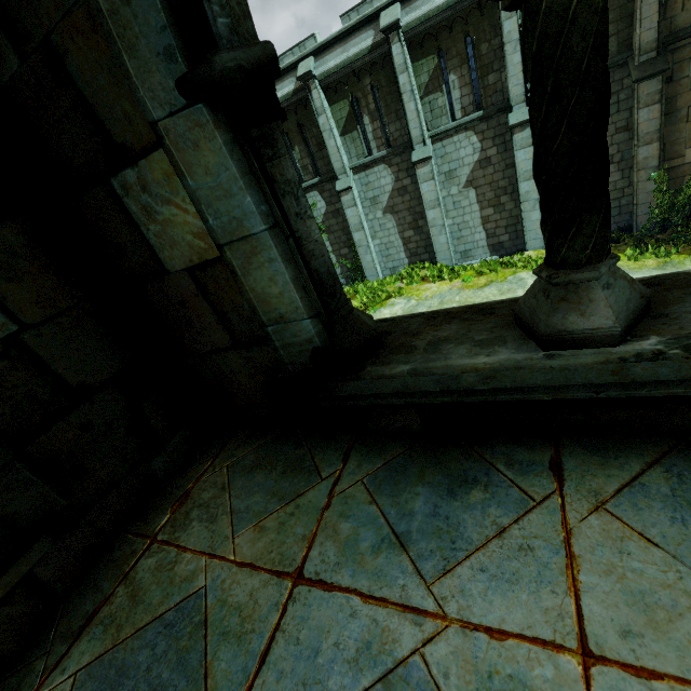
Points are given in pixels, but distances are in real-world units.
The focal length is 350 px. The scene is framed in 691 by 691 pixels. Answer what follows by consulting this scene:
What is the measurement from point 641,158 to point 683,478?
620 inches

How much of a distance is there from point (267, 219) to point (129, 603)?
1640 millimetres

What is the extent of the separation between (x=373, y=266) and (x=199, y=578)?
17.0m

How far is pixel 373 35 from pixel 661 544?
17228mm

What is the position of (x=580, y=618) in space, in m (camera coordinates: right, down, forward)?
(0.61, 0.71, 0.89)

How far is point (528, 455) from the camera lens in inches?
52.3

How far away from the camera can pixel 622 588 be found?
2.99 ft

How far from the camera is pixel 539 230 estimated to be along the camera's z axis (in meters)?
14.1

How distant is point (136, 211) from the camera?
57.2 inches

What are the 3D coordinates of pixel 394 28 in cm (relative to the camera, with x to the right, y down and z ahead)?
(177, -1139, 1241)

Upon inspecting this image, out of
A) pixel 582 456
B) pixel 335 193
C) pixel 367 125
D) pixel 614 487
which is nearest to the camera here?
pixel 614 487

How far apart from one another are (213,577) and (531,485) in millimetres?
1274

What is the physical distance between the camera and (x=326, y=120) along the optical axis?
14953mm

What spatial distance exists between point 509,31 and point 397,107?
4290 millimetres

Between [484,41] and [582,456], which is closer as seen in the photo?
[582,456]

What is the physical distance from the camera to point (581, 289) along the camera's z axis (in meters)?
1.08

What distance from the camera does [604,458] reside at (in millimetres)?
1214

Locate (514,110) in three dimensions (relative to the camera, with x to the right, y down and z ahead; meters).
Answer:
(6.18, -8.59, 12.63)

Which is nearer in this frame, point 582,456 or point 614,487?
point 614,487

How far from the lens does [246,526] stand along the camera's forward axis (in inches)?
60.2

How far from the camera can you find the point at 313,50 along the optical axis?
13.9 meters

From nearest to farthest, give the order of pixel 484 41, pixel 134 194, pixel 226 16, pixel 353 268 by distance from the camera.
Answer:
pixel 226 16 < pixel 134 194 < pixel 484 41 < pixel 353 268

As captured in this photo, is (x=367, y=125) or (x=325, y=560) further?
(x=367, y=125)
